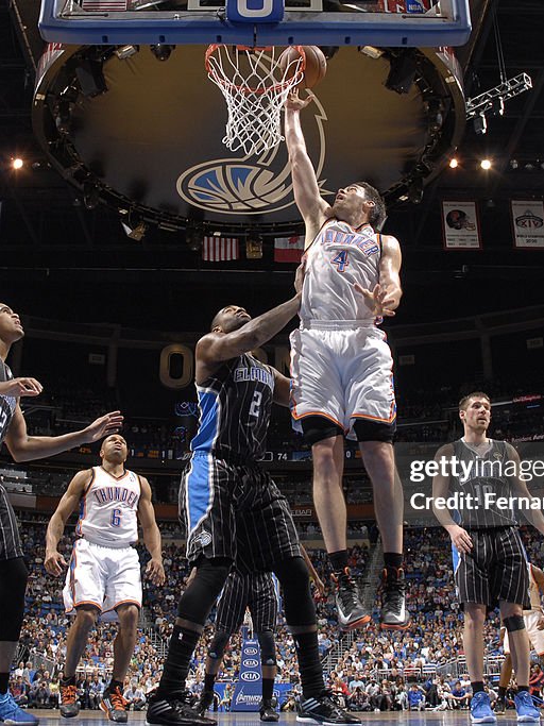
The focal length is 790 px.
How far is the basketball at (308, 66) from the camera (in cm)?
541.2
